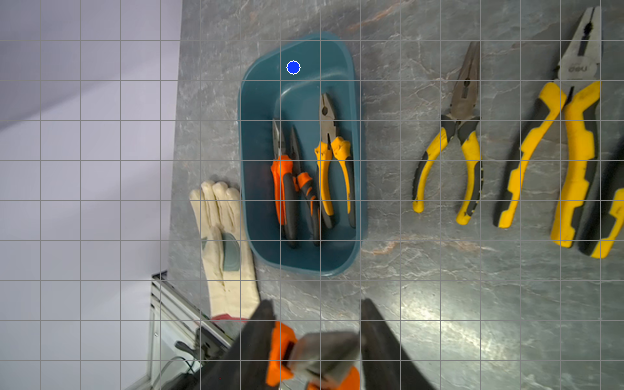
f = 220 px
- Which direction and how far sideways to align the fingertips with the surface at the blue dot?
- 0.028 metres left
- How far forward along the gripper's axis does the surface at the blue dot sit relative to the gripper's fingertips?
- 0.258 metres
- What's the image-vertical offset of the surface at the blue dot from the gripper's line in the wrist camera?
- 0.093 metres up
